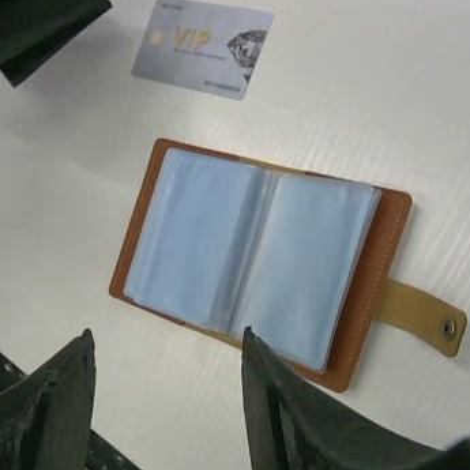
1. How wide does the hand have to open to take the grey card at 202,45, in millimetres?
54 mm.
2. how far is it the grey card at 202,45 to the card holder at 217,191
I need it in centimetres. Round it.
10 cm.
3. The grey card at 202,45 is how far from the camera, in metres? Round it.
0.33 m.
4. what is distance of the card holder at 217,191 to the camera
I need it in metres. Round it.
0.31 m.
